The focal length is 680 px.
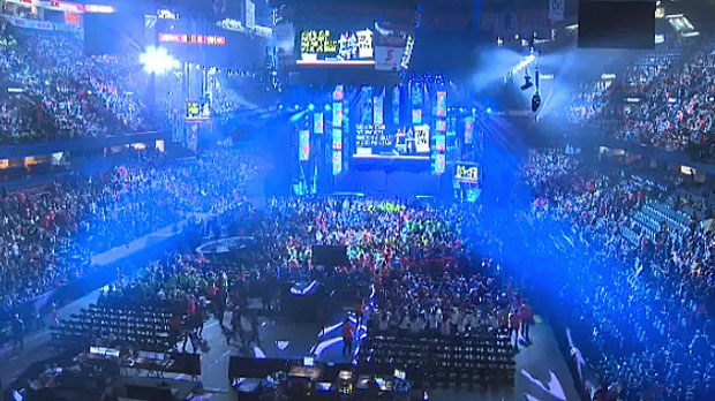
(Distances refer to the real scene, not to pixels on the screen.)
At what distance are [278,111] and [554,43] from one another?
20023 millimetres

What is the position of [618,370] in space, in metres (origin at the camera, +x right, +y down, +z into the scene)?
(5.23, 3.41, 13.64)

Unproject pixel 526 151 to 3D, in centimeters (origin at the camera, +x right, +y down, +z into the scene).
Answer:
(1059, -307, 4272)

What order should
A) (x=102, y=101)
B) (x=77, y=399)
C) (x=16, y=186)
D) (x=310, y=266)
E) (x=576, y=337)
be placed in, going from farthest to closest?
(x=102, y=101) → (x=16, y=186) → (x=310, y=266) → (x=576, y=337) → (x=77, y=399)

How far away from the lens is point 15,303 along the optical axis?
18.1 meters

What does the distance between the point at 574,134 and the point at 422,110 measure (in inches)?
370

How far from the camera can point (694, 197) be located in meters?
23.8

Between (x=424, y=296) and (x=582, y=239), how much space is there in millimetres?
9924

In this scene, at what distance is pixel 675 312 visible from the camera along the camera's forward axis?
16953 mm

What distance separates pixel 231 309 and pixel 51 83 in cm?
1666

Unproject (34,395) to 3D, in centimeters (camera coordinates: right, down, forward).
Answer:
(-606, 366, 1277)

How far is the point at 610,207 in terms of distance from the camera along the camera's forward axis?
89.4 ft

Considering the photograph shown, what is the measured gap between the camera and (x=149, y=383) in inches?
525

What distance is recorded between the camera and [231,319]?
18.7m

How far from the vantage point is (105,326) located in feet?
55.9

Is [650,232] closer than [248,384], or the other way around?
[248,384]

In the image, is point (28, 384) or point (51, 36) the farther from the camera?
point (51, 36)

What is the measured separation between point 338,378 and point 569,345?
6415 mm

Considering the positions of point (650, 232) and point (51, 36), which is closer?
point (650, 232)

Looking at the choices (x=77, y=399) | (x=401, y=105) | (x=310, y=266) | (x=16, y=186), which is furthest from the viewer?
(x=401, y=105)

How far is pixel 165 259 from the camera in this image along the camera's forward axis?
23969 mm

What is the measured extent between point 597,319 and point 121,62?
1228 inches

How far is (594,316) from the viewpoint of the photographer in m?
17.1
